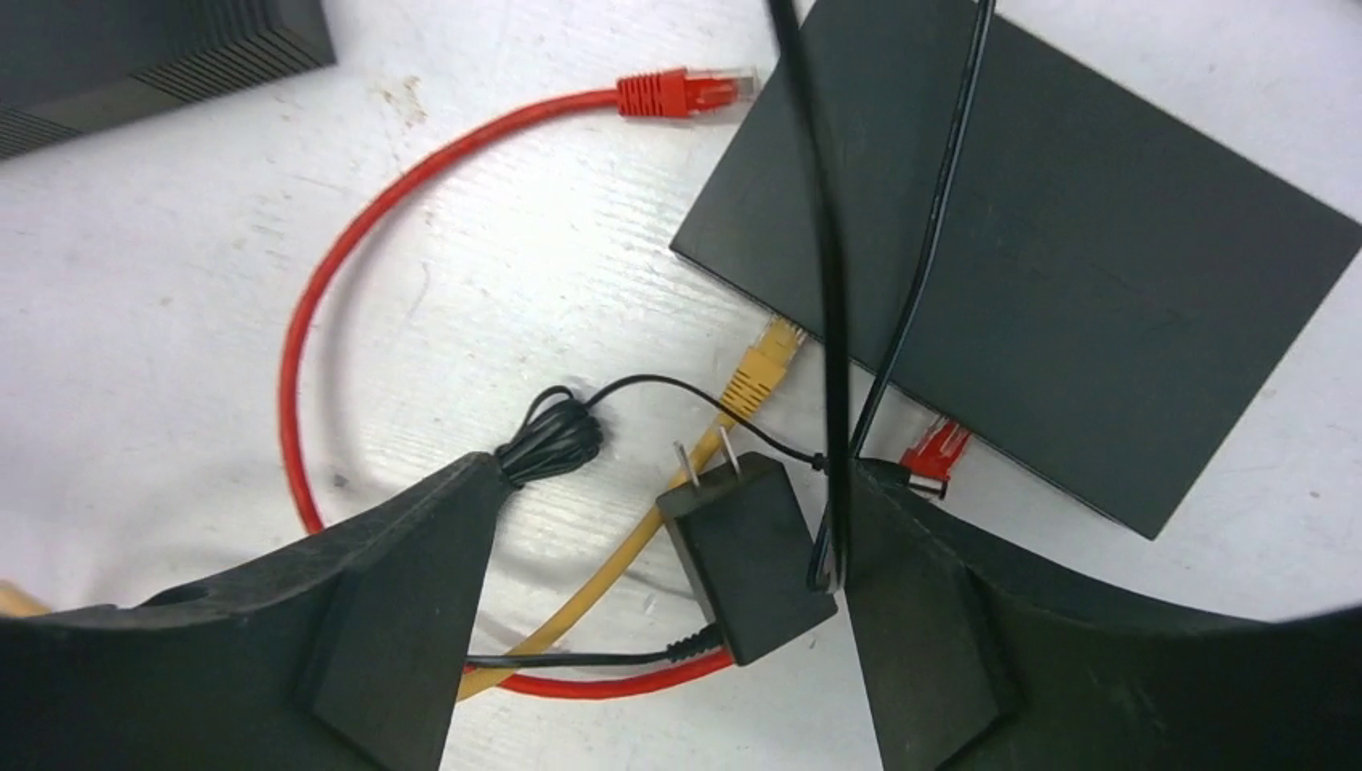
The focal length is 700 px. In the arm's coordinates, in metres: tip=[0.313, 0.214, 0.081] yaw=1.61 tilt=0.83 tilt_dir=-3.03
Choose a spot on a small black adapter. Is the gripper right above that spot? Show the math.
Small black adapter: at (729, 514)
Where the gripper would land: (684, 429)
Error right in the picture ≈ 0.014 m
Error up in the picture ≈ -0.020 m
Picture right, in the arm's axes = (cos(yaw), sin(yaw)) = (cos(1.61), sin(1.61)) = (-0.039, 0.999)
Picture up, in the arm's axes = (-sin(yaw), cos(yaw)) = (-0.999, -0.039)
Move = error right × picture right + error up × picture up = 0.014 × (-0.039, 0.999) + (-0.020) × (-0.999, -0.039) = (0.019, 0.015) m
Target = tip + move = (0.313, 0.214) + (0.019, 0.015) = (0.332, 0.229) m
Length of the move = √(0.019² + 0.015²) = 0.024 m
Lined up (within 0.02 m)? 0.024 ≥ 0.02, so no
